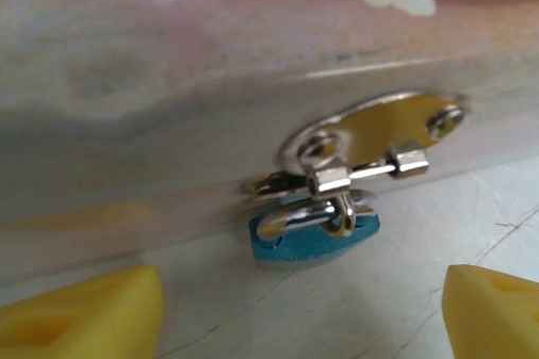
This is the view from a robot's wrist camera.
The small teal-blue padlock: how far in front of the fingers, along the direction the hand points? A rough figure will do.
0.01 meters
